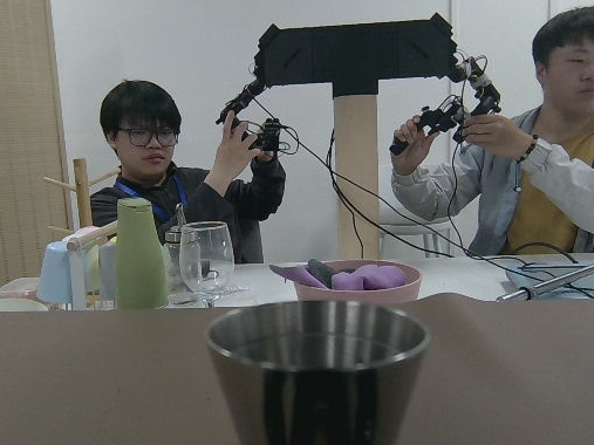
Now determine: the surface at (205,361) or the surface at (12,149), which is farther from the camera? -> The surface at (12,149)
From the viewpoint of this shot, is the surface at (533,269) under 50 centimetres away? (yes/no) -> No
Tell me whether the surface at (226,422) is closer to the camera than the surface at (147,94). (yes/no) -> Yes
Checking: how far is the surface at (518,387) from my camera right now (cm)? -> 44.3 centimetres
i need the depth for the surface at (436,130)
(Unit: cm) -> 134.3 centimetres
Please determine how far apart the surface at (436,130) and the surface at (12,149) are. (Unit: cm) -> 146.6 centimetres
